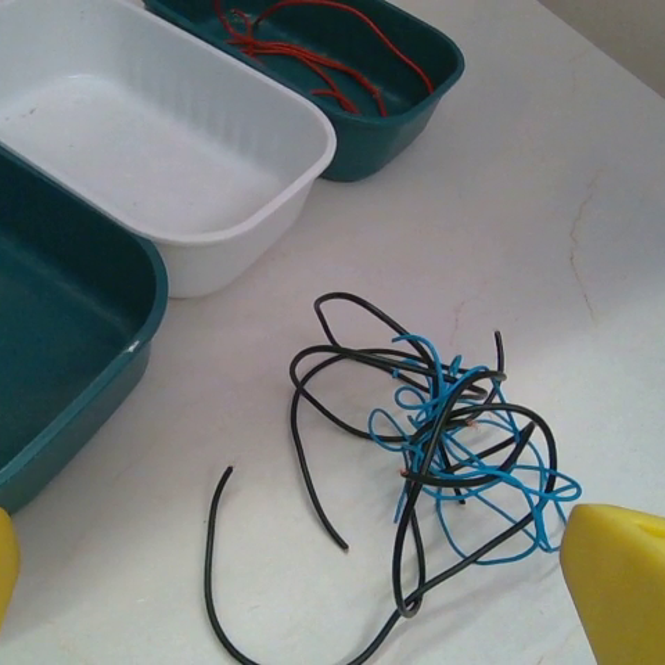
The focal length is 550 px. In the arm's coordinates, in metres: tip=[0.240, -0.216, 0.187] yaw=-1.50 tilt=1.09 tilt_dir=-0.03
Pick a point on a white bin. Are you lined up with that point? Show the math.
White bin: at (126, 125)
Spot straight below the gripper: (213, 647)
Gap right in the image ≈ -0.089 m
Gap up in the image ≈ 0.333 m
Image right, in the arm's axes = (cos(yaw), sin(yaw)) = (cos(-1.50), sin(-1.50)) = (0.071, -0.997)
Image up, in the arm's axes = (-sin(yaw), cos(yaw)) = (0.997, 0.071)
Move = gap right × image right + gap up × image up = -0.089 × (0.071, -0.997) + 0.333 × (0.997, 0.071) = (0.326, 0.112) m
Goal = tip + move = (0.240, -0.216) + (0.326, 0.112) = (0.566, -0.104) m
Distance to move = √(0.326² + 0.112²) = 0.345 m
Lined up (within 0.02 m)? 0.345 ≥ 0.02, so no
